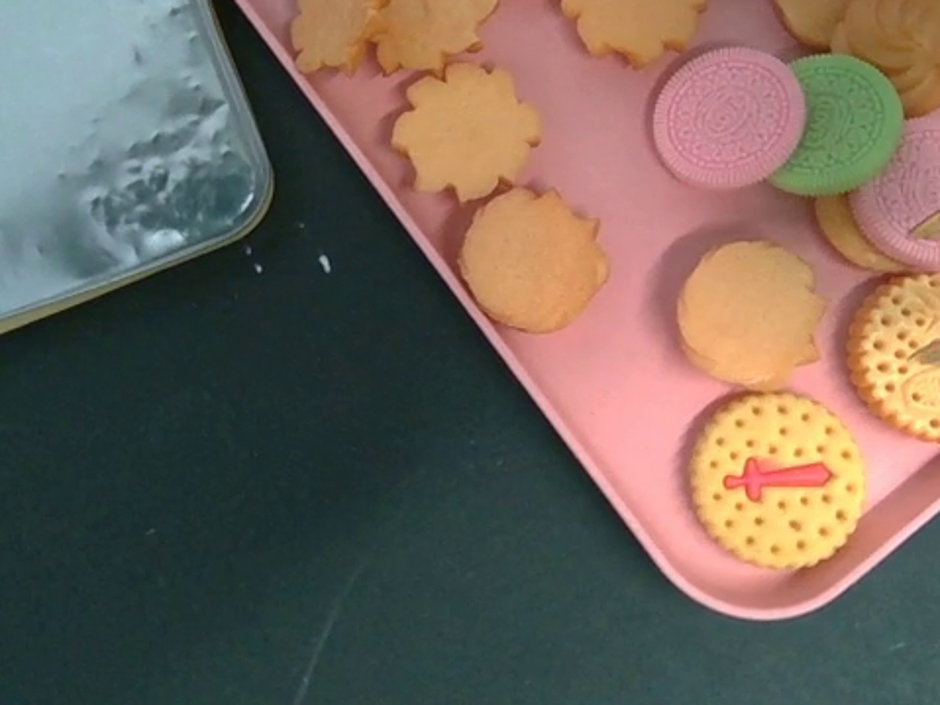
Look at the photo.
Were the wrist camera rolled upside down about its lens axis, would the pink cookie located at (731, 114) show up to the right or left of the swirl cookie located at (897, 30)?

right

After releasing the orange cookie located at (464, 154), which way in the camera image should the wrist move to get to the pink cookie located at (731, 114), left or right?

right

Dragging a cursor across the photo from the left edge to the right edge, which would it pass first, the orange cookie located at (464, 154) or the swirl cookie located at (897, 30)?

the orange cookie

